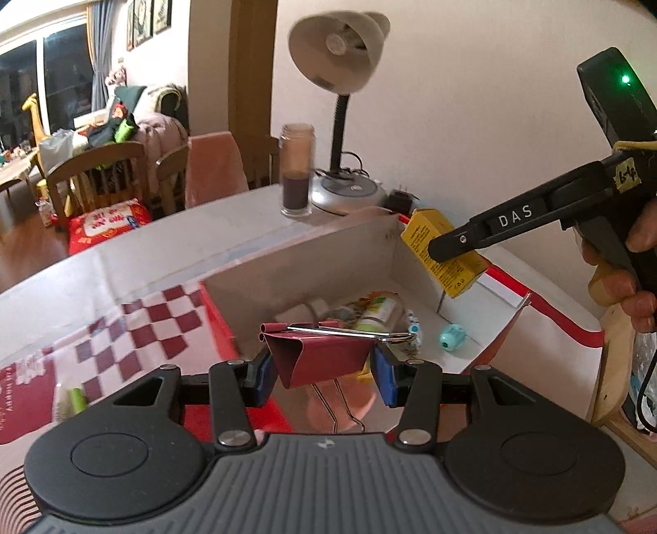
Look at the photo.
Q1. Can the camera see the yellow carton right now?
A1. yes

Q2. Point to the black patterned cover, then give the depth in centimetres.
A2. I can't tell, because I don't see any black patterned cover.

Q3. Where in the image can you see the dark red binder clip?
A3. [318, 357]

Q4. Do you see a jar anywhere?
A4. yes

